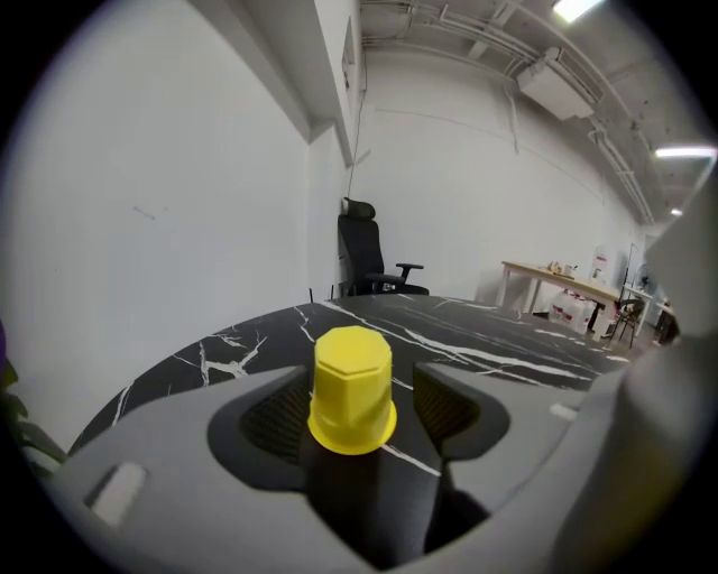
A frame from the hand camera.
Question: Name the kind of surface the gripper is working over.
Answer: A black marble-patterned tabletop

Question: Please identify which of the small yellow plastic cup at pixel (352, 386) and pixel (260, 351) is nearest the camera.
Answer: the small yellow plastic cup at pixel (352, 386)

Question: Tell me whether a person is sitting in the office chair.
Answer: No, the office chair is empty.

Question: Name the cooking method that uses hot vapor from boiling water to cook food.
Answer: Steaming

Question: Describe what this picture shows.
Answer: A gripper's two jaws are on either side of an upside-down yellow cup on a dark marbled table, in a white-walled room with a black office chair and other furniture in the background.

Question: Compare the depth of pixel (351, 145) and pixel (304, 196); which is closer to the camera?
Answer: pixel (304, 196)

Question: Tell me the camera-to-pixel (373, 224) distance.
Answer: 1.401 metres

